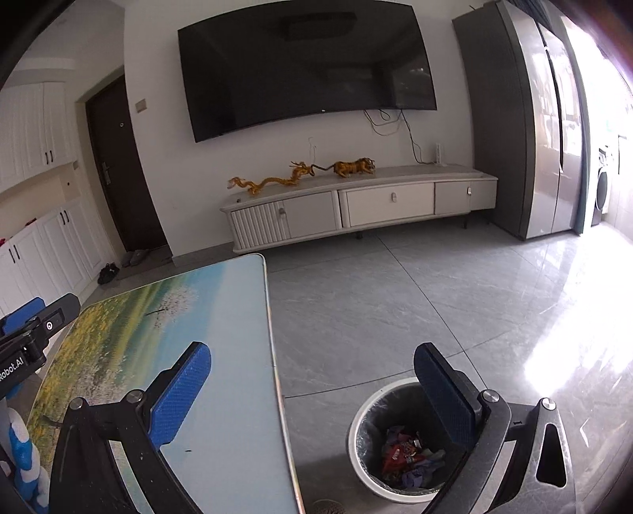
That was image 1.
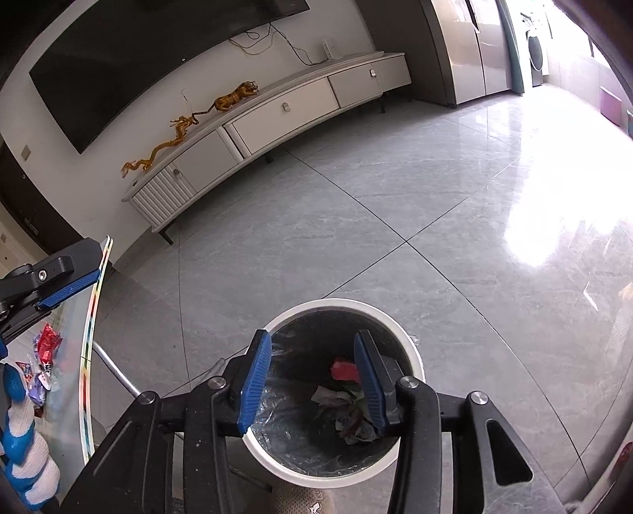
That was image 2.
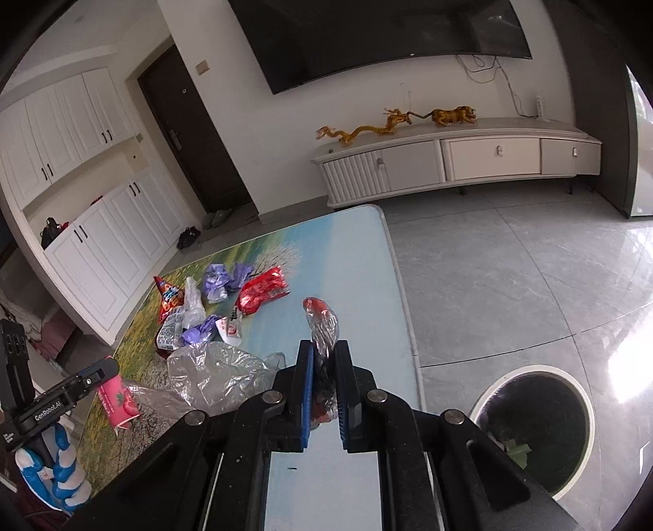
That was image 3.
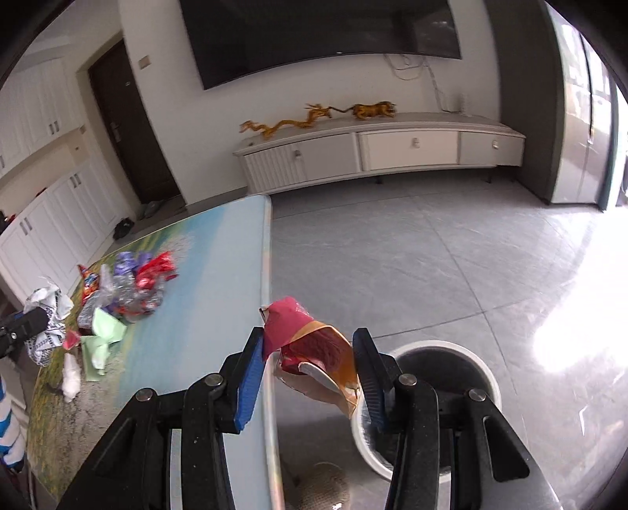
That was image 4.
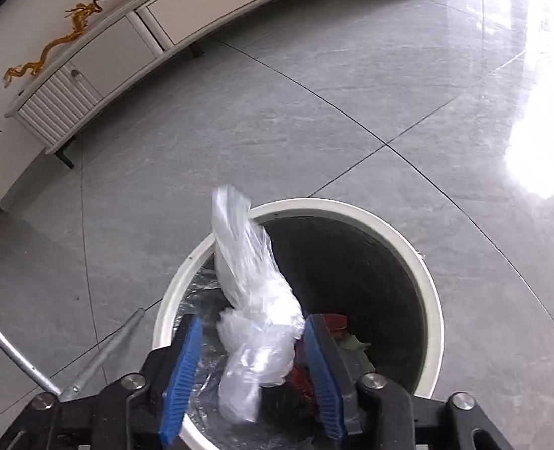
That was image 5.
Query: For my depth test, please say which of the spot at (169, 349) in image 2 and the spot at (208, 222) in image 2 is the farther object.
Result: the spot at (208, 222) in image 2
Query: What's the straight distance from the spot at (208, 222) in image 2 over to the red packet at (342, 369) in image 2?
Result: 105.5 cm
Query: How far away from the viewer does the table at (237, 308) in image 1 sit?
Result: 37.1 cm
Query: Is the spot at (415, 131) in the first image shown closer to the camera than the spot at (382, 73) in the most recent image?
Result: no
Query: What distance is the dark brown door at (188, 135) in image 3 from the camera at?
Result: 188.1 cm
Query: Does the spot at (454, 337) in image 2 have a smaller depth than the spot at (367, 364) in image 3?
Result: no
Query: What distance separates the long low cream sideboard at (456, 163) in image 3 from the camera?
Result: 99.7 cm
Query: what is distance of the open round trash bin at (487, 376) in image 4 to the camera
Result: 29.1 cm
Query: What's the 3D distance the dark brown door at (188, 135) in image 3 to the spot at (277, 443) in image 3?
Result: 269.7 cm
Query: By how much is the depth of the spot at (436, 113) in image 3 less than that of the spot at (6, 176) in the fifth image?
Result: 20.7 cm
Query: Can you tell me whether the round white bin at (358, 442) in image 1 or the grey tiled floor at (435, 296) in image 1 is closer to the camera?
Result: the round white bin
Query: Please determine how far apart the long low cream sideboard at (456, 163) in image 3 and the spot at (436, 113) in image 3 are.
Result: 29.4 cm
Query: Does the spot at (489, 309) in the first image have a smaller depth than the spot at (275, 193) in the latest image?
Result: no
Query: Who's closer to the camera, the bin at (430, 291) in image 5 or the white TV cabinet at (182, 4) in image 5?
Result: the bin
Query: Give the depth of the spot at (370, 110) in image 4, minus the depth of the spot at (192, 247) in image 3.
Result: -109.7 cm
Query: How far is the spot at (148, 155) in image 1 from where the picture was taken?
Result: 122.0 cm
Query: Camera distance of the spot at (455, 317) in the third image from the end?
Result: 71.3 cm
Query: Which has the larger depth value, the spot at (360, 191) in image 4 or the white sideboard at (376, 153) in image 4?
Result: the spot at (360, 191) in image 4
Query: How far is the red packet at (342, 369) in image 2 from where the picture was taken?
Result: 41.1 cm
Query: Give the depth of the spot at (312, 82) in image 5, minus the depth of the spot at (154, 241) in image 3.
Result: -114.1 cm
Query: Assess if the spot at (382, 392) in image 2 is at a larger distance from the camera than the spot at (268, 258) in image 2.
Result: no
